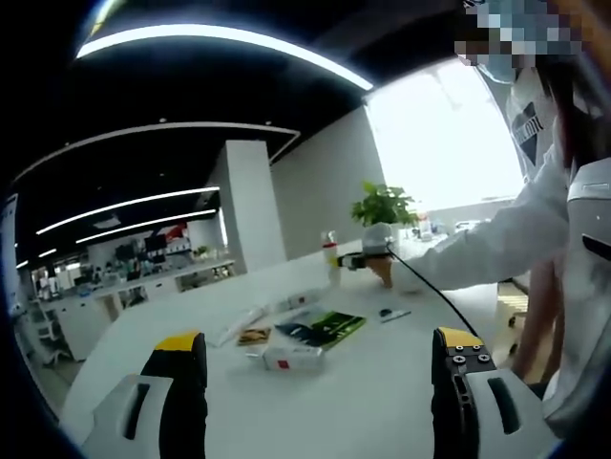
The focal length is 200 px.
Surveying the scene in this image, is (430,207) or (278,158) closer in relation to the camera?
(430,207)

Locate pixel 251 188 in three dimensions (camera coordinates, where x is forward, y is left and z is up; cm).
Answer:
(281.1, 90.3, 72.5)

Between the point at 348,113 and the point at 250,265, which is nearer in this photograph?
the point at 348,113

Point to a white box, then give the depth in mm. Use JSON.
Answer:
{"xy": [290, 359], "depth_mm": 237}

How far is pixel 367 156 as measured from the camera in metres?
2.24

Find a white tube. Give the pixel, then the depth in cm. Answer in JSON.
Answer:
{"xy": [239, 326], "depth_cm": 38.1}

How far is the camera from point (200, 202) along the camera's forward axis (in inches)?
165.44

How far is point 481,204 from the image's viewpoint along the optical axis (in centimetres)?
149.4

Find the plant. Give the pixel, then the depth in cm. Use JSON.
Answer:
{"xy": [385, 207], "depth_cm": 93.2}

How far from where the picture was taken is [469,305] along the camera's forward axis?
10.63 inches

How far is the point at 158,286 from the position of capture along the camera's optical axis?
174.3 centimetres

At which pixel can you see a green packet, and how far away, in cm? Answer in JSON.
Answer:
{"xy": [323, 327], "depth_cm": 34.9}

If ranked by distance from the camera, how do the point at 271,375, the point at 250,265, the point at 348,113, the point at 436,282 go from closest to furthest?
the point at 271,375 < the point at 436,282 < the point at 348,113 < the point at 250,265

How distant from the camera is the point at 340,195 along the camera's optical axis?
8.558ft

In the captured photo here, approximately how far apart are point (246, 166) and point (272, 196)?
61.2 cm

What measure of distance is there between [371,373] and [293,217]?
10.425ft

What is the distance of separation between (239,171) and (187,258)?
74.12 inches

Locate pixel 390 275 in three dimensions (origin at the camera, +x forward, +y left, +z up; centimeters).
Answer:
(44.1, -18.1, -8.7)

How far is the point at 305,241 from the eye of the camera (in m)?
3.22

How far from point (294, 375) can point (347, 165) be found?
2.53m

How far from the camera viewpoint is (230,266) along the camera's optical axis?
9.594 feet
